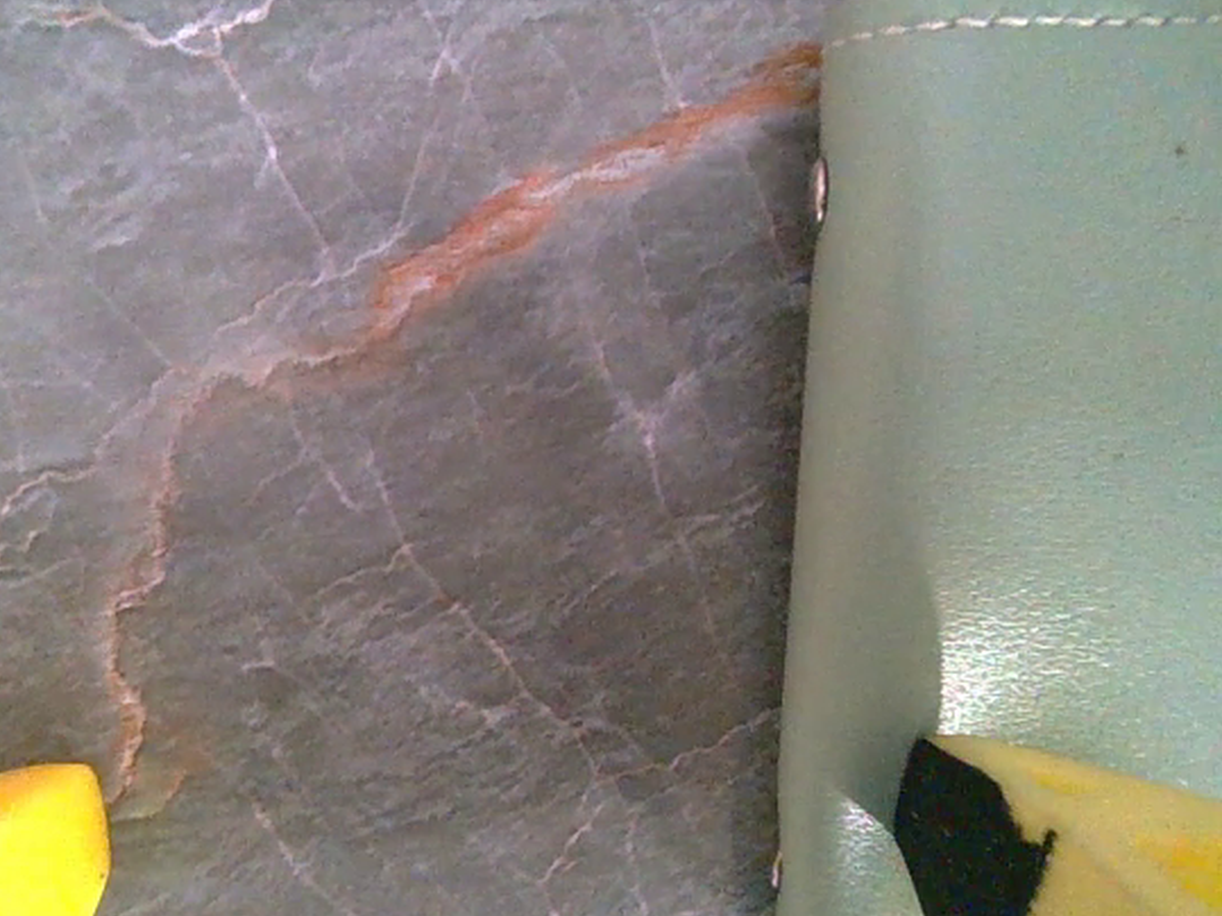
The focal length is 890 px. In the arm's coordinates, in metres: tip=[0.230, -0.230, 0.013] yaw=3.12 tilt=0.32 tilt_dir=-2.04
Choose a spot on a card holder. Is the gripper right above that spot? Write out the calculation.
Card holder: pixel (1023, 404)
Spot straight below the gripper: (495, 759)
Offset right in the image ≈ 0.047 m
Offset up in the image ≈ 0.039 m
Image right, in the arm's axes = (cos(yaw), sin(yaw)) = (cos(3.12), sin(3.12)) = (-1.000, 0.022)
Image up, in the arm's axes = (-sin(yaw), cos(yaw)) = (-0.022, -1.000)
Move = offset right × image right + offset up × image up = 0.047 × (-1.000, 0.022) + 0.039 × (-0.022, -1.000) = (-0.048, -0.038) m
New position = tip + move = (0.230, -0.230) + (-0.048, -0.038) = (0.182, -0.268) m
Distance to move = √((-0.048)² + (-0.038)²) = 0.061 m
Lined up (within 0.02 m)? 0.061 ≥ 0.02, so no
